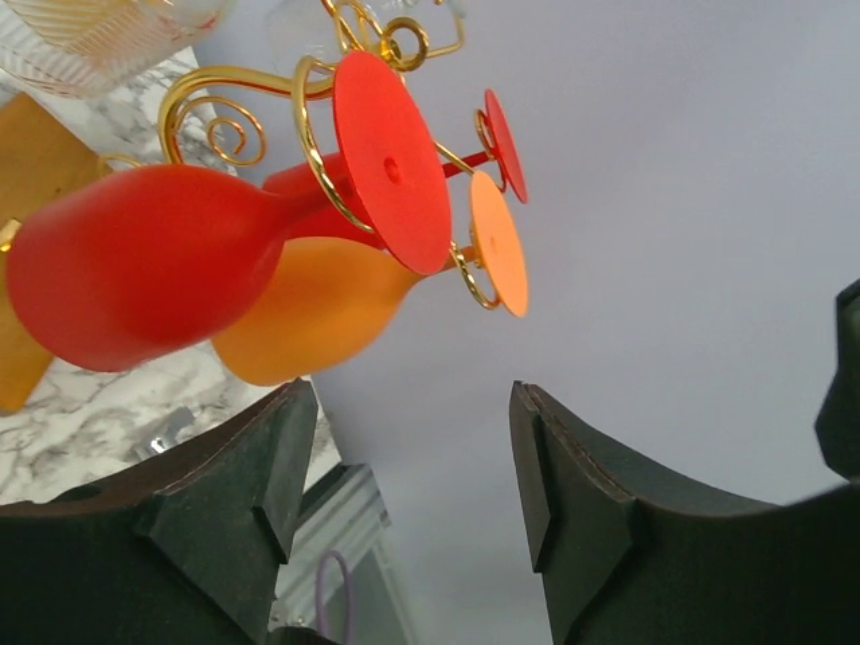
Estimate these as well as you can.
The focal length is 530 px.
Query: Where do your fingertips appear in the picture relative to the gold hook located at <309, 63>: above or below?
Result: Below.
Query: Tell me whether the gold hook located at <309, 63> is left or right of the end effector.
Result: Left.
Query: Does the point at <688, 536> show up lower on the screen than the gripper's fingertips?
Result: Yes.
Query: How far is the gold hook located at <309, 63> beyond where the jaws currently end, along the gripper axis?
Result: 7.9 cm.
